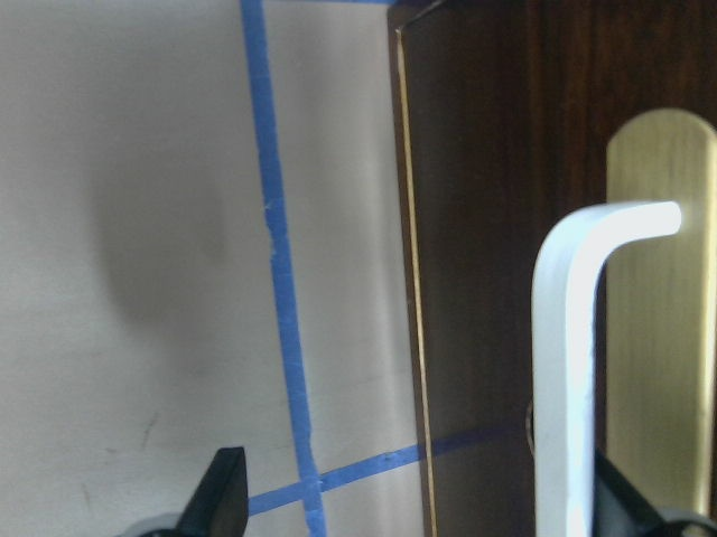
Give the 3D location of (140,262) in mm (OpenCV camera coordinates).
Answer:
(-96, -4, 226)

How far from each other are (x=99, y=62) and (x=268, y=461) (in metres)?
0.197

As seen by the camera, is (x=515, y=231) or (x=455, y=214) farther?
(x=455, y=214)

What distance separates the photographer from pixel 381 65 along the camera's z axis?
25.5 cm

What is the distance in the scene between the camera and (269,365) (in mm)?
254

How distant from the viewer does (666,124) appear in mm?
119

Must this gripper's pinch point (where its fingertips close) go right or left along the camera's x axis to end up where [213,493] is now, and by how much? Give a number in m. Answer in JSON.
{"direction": "left", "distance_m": 0.047}

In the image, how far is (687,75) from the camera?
4.76 inches

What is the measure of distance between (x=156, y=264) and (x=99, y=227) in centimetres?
2.7

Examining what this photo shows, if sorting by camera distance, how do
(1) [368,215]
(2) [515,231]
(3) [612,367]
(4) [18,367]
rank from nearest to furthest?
1. (3) [612,367]
2. (2) [515,231]
3. (4) [18,367]
4. (1) [368,215]

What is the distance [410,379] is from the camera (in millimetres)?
285

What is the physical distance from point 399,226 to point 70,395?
0.171 metres

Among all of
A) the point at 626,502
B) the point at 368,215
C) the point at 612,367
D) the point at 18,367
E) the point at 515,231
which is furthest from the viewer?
the point at 368,215

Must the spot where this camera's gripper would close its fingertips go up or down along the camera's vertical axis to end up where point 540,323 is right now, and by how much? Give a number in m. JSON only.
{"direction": "up", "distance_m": 0.045}

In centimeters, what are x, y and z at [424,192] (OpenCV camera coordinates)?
(2.9, -3.7, 24.4)

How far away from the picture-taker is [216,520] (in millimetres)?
118

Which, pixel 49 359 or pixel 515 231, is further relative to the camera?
pixel 49 359

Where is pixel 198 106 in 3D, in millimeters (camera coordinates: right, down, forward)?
(-71, -72, 227)

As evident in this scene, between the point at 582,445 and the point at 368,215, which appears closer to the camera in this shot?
the point at 582,445

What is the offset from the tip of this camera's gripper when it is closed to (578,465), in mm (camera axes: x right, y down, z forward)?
(38, -12, -39)

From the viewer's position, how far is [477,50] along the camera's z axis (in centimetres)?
19.1

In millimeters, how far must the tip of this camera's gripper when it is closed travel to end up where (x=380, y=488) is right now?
142

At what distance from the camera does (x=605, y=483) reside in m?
0.121

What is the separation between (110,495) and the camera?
0.235m

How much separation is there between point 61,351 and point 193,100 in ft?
0.399

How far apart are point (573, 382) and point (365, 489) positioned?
0.197 metres

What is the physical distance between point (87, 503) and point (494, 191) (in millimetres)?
222
